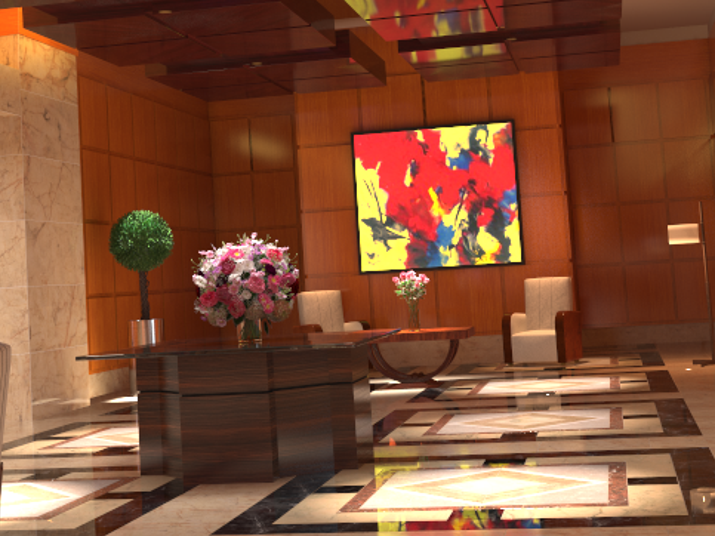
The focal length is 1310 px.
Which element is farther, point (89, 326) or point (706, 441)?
point (89, 326)

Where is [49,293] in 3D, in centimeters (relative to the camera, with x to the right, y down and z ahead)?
(-287, 24, 1225)

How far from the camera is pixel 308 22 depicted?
36.5 feet

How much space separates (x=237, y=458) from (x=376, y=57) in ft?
26.1

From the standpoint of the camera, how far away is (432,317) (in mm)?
15847

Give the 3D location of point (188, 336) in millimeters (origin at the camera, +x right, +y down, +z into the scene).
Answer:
(-2203, 890, 17228)

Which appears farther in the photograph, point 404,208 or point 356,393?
point 404,208

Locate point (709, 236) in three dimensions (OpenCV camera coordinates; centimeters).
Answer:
(463, -43, 1736)

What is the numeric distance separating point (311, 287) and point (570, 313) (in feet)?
10.7

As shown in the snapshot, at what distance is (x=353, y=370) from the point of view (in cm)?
768

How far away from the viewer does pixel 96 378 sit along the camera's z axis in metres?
14.2

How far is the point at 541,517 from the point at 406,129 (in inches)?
407

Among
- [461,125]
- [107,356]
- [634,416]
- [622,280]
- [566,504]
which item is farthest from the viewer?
[622,280]

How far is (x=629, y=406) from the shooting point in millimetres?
10107

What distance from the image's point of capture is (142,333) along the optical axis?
13863 mm

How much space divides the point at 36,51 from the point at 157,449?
561 centimetres

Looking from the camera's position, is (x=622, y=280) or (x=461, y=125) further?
(x=622, y=280)

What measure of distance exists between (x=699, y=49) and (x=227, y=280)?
11396 mm

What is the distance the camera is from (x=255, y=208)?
18.5 metres

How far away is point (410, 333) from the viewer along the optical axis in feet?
41.9

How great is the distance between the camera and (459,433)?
9077 mm

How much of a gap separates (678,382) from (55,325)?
5722 millimetres

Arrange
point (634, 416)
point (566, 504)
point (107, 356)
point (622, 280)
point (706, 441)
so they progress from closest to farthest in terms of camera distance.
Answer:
point (566, 504) → point (107, 356) → point (706, 441) → point (634, 416) → point (622, 280)
